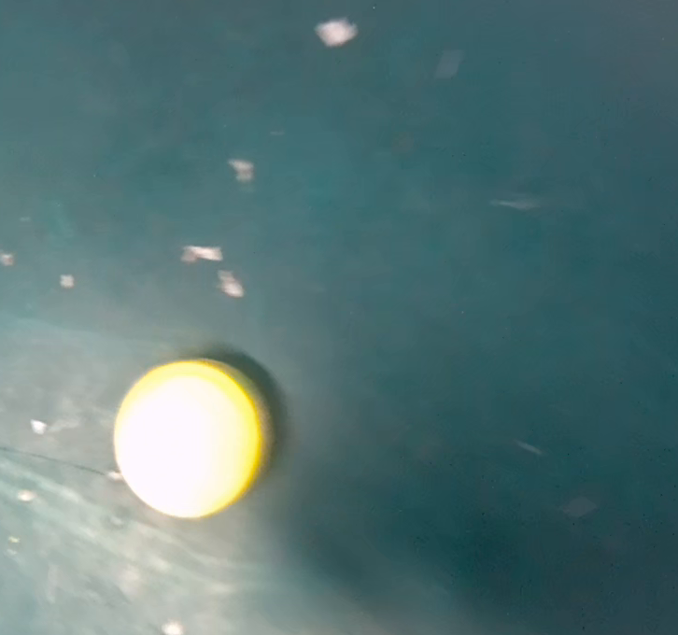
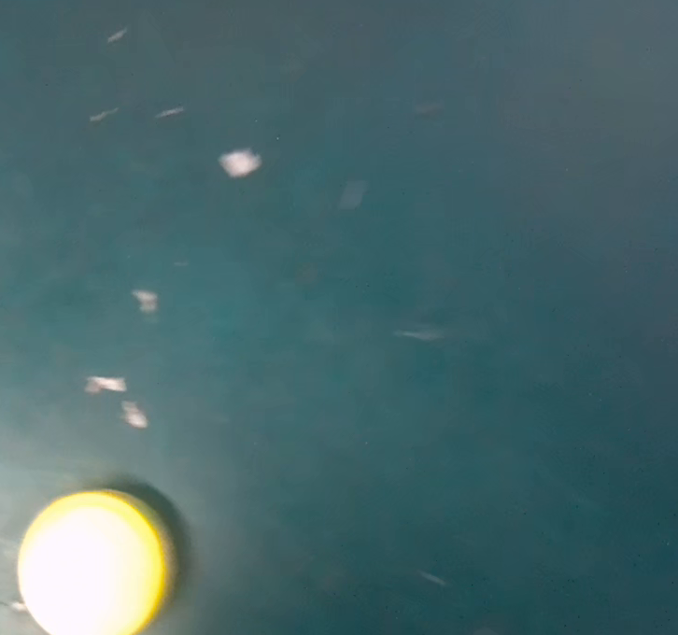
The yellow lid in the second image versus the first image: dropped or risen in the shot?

dropped

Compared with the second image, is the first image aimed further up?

no

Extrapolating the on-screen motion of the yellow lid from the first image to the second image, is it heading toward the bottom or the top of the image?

the bottom

